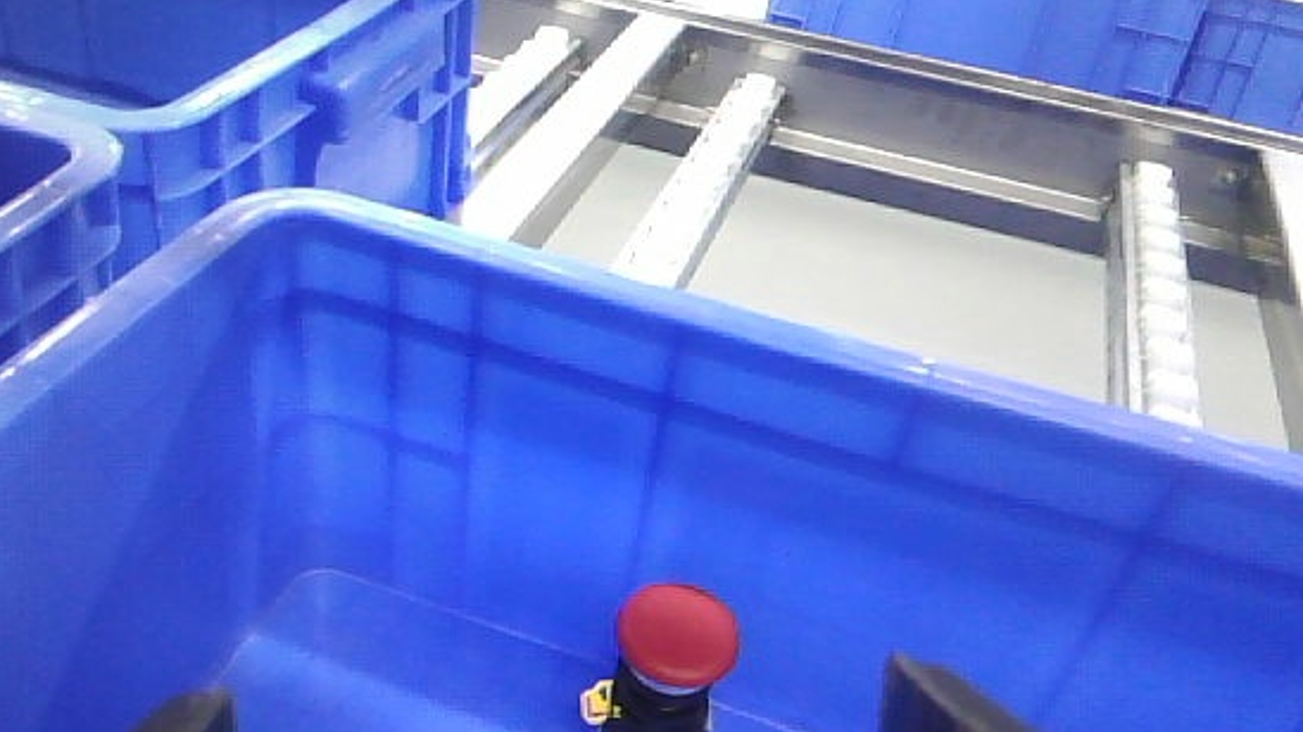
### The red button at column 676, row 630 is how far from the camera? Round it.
35 centimetres, roughly.

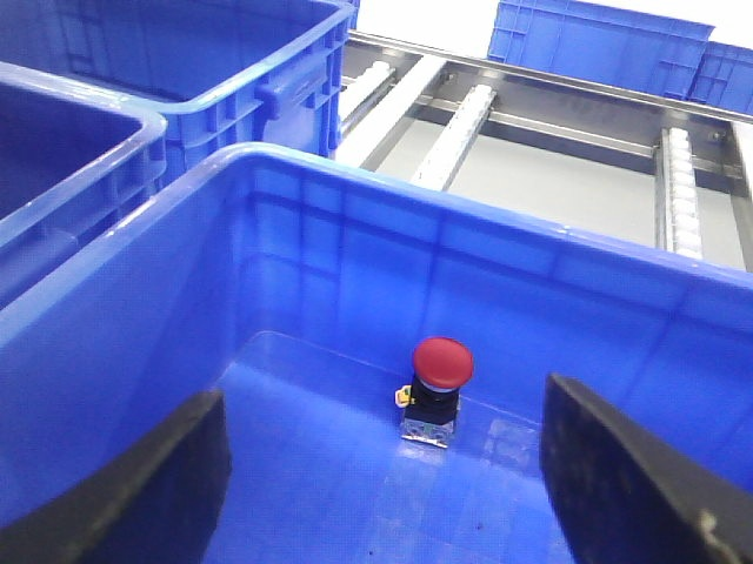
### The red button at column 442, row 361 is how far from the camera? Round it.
35 centimetres, roughly.

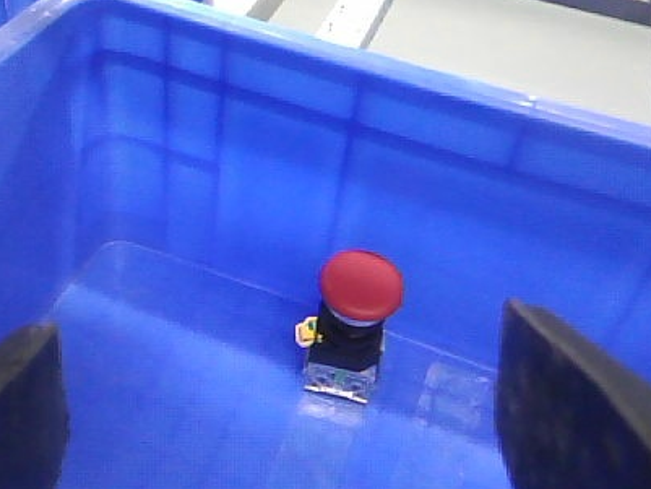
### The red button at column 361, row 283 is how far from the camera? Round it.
35 centimetres, roughly.

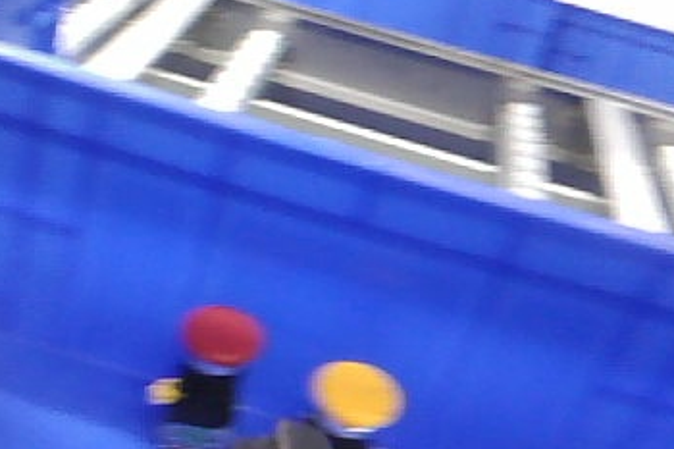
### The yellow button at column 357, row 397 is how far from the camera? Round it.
41 centimetres, roughly.

